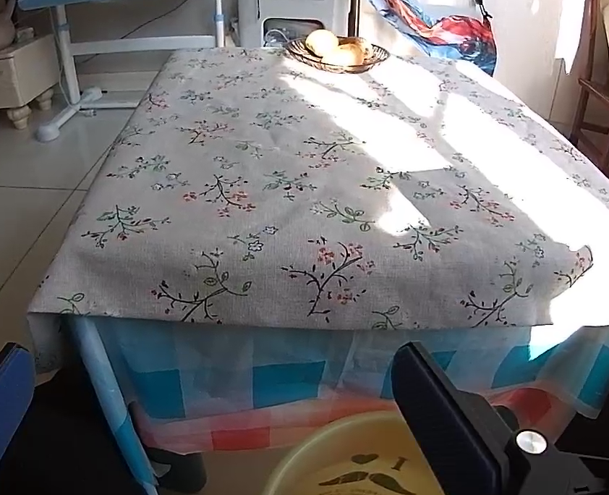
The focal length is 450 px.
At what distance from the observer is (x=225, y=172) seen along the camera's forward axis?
0.345 m

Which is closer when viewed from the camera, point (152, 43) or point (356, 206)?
point (356, 206)

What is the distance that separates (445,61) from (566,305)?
19.96 inches

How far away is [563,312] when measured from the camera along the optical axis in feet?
1.000

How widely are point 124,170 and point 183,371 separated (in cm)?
16.5

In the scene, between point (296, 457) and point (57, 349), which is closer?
point (57, 349)

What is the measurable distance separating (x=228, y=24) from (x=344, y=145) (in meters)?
1.207

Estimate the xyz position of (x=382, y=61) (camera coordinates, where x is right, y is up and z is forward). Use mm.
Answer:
(118, 256, 584)

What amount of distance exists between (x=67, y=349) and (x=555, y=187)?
1.407 ft

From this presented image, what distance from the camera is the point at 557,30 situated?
4.198 feet

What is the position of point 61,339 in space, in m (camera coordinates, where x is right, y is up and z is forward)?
(-0.161, -0.065, 0.266)

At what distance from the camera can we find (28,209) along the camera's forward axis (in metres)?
0.996

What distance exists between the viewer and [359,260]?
10.80 inches

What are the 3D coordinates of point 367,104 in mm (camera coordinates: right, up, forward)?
(76, 160, 489)

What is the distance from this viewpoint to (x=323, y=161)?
14.64 inches

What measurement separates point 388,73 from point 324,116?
20.5 centimetres

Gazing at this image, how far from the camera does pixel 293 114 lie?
0.448 meters

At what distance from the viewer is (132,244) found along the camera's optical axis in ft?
0.863

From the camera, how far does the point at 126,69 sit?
1.583m

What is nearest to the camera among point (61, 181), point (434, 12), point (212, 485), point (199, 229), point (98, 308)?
point (98, 308)

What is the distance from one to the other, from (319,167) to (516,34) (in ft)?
4.480

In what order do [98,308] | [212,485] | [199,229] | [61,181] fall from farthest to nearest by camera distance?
[61,181] > [212,485] > [199,229] > [98,308]
